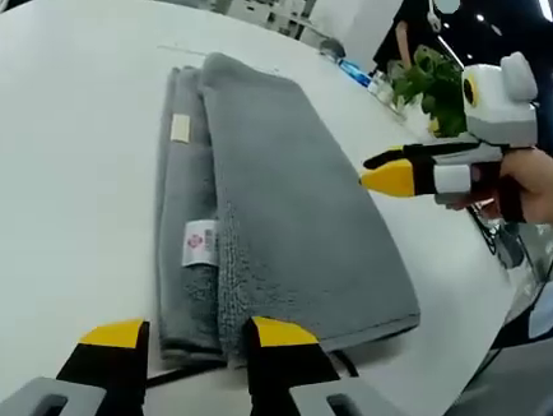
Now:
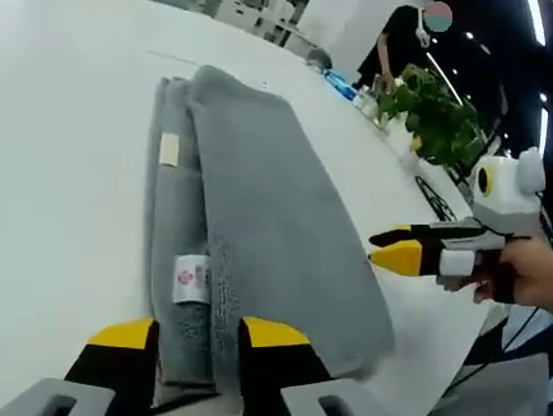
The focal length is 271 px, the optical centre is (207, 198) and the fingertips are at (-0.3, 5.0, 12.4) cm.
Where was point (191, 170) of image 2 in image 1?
[202, 145]
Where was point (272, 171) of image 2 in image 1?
[284, 145]
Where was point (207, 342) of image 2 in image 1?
[215, 305]
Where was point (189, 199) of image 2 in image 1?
[199, 171]
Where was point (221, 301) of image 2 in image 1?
[228, 261]
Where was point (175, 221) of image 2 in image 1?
[185, 191]
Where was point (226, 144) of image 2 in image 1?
[237, 122]
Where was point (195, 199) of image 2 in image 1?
[206, 172]
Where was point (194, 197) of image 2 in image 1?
[205, 169]
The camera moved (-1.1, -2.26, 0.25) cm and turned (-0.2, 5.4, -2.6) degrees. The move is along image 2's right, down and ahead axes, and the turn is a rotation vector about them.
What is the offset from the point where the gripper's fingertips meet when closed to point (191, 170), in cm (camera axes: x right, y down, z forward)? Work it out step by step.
Match in image 1: (202, 145)
Lens distortion: small
Corrected for the turn = (202, 145) rotated by (0.2, -5.4, 2.6) degrees = (179, 143)
Shift in y = 143 − 170 = -27 px
Pixels from centre = 143 − 198 = -55 px
Depth = (focal length × move down − pixels from centre × move ahead) / shift = (271 × (-2.26) − (-55) × 0.25) / (-27) = (-612.46 − (-13.75)) / (-27) = -598.71 / (-27) = 22.2 cm
Right of the camera = (x − centre x) × depth / focal length = (191 − 207) × 22.2 / 271 = -1.3 cm
Down from the camera = (y − centre y) × depth / focal length = (170 − 198) × 22.2 / 271 = -2.3 cm
From the fingertips = (right, down, depth) − fingertips = (-1.3, -2.3, 22.2) − (-0.3, 5.0, 12.4) = (-1.0, -7.3, 9.8) cm
Between the fingers? no
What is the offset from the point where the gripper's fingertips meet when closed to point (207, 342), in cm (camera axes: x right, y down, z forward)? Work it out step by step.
Match in image 1: (215, 305)
Lens distortion: too large to triangulate
Depth ≈ 13.2 cm
Right of the camera ≈ 0.0 cm
Down from the camera ≈ 7.8 cm
From the fingertips = (right, down, depth) − fingertips = (0.0, 7.8, 13.2) − (-0.3, 5.0, 12.4) = (0.3, 2.8, 0.8) cm
Between the fingers? no
